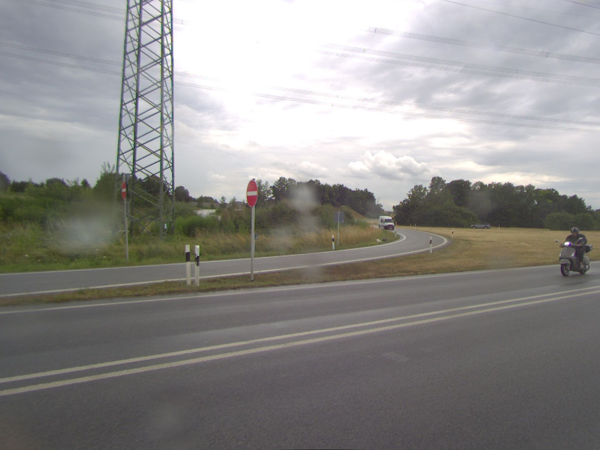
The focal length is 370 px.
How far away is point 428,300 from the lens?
302 inches

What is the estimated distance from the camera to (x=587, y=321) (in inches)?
232

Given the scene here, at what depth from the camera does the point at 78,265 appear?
1451 cm

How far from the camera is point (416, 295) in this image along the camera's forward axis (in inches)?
323

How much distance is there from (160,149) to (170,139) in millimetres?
2821

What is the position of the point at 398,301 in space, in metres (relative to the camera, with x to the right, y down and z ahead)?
(2.04, 1.53, 7.52)

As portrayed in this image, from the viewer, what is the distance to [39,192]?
1910 inches

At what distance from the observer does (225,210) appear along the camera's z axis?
106 ft

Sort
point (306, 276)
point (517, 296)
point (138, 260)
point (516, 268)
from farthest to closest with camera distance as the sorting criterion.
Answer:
1. point (138, 260)
2. point (516, 268)
3. point (306, 276)
4. point (517, 296)

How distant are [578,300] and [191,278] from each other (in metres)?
9.54

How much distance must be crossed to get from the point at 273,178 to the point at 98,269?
679cm

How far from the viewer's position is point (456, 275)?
462 inches

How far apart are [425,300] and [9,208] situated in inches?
1779

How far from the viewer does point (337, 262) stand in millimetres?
15168

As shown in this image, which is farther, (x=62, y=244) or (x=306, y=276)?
(x=62, y=244)

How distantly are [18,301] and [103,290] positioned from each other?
4.67ft

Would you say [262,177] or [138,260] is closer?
[262,177]

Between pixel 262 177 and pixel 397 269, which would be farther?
pixel 397 269

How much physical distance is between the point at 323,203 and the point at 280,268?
3900 cm

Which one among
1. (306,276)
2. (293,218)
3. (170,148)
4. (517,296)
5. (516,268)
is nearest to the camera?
(517,296)

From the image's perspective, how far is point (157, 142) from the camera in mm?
23966

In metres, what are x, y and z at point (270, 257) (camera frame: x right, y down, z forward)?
(-1.38, 1.50, 17.82)

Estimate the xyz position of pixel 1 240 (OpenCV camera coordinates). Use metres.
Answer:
(-13.15, 0.69, 17.17)
